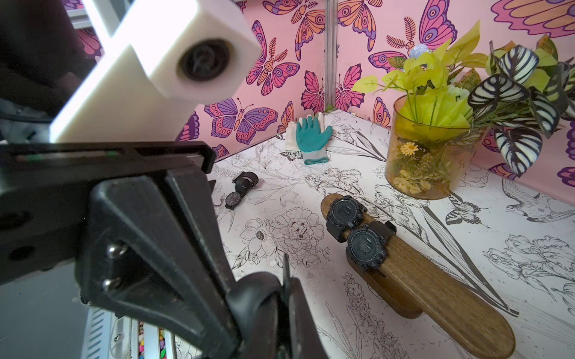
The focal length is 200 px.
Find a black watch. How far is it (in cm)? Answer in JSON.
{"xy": [246, 180], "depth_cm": 51.9}
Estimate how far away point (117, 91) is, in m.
0.075
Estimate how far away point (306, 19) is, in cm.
67.9
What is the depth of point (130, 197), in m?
0.077
